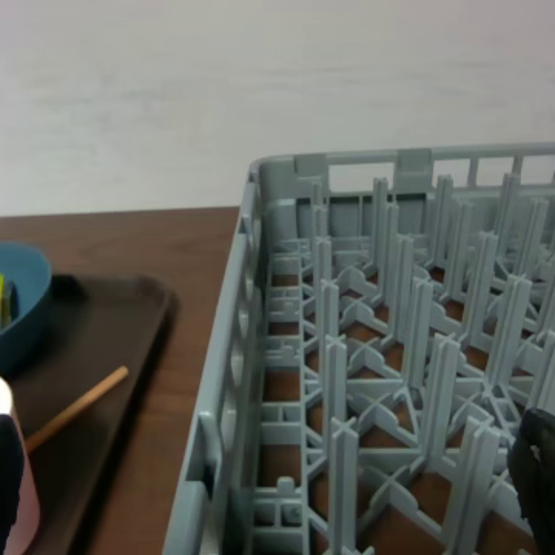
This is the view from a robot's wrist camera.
From the end effector fingertips to the brown tray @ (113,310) it is 36.9cm.
